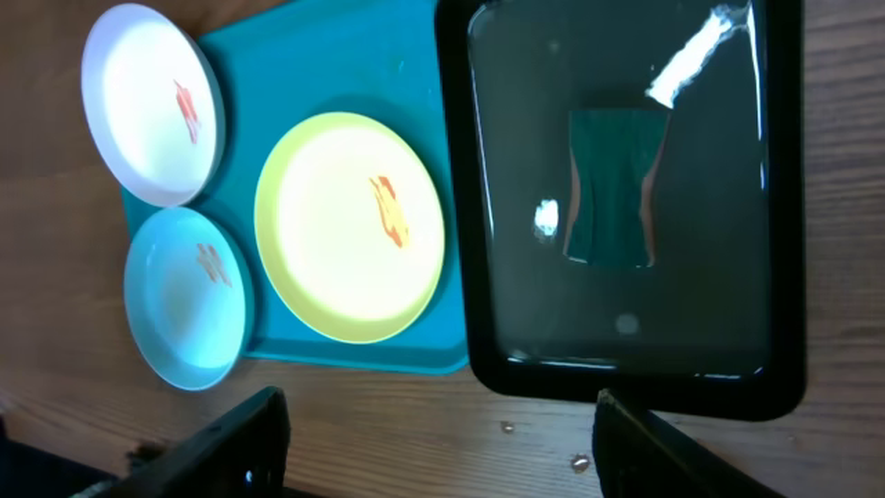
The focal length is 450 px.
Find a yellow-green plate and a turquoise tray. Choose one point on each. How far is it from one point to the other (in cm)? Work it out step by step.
Yellow-green plate: pixel (349, 213), depth ≈ 37.6 cm
Turquoise tray: pixel (324, 56), depth ≈ 36.8 cm
Gap across the image ≈ 13.1 cm
Depth gap = 37.6 - 36.8 = 0.8 cm
Straight-line distance = √(gap across the image² + depth gap²) = √(13.1² + 0.8²) = 13.1 cm
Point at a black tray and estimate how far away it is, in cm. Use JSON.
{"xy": [733, 378], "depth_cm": 27.3}
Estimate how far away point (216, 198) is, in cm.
44.7
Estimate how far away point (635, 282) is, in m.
0.29
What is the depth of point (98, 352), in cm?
59.1
